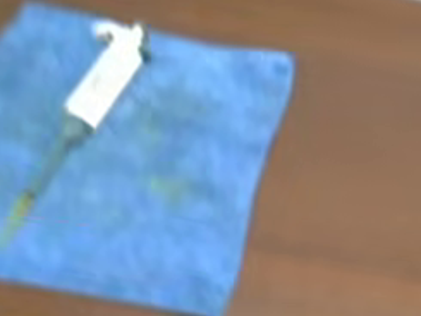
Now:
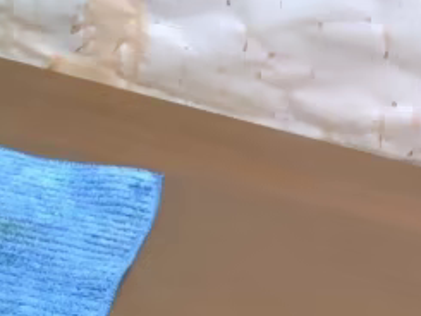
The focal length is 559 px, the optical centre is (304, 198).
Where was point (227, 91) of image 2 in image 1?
out of view
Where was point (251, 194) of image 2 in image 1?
[364, 65]
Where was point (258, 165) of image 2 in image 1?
[371, 35]
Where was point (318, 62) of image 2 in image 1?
out of view
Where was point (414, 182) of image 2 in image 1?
out of view
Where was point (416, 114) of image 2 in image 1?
out of view
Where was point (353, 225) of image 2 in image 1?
out of view
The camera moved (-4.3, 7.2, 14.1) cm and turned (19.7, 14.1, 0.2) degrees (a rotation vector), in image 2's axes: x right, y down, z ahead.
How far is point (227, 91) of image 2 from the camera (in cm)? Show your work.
Same point in image 1: out of view, so can't triangulate
Estimated depth ≈ 59.4 cm
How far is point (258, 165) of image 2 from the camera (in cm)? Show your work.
Same point in image 1: (371, 35)
Lens distortion: small
Corrected for the turn = (371, 35) rotated by (-19.7, -14.1, -0.2) degrees = (231, 233)
Parallax in y = 233 - 165 = 68 px
Pixels from centre = 233 - 198 = 35 px
Depth = (focal length · move down - pixels from centre · move ahead) / parallax = (559 · 7.2 - 35 · 14.1) / 68 = (4024.8 - 493.5) / 68 = 3531.3 / 68 = 51.9 cm
